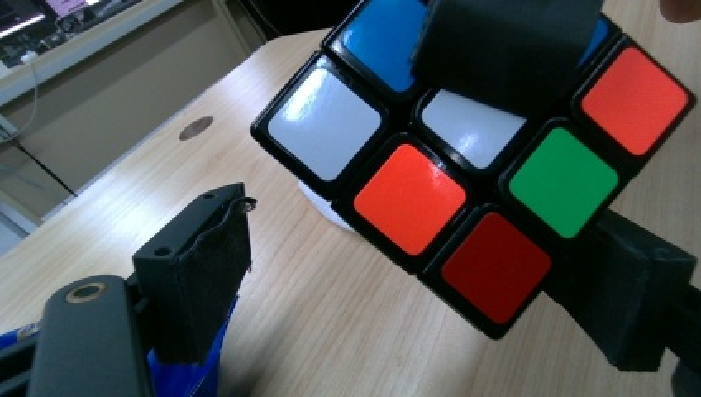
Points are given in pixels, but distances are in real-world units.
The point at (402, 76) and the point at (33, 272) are 414 millimetres apart.
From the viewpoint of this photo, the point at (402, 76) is 65 millimetres away.
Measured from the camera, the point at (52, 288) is 299 millimetres away.
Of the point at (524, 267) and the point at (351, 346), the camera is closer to the point at (524, 267).
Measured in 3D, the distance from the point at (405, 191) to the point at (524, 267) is 27 millimetres.
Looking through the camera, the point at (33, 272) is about 331 millimetres away.
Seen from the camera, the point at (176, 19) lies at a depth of 1527 millimetres.
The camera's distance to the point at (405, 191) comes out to 68 millimetres.
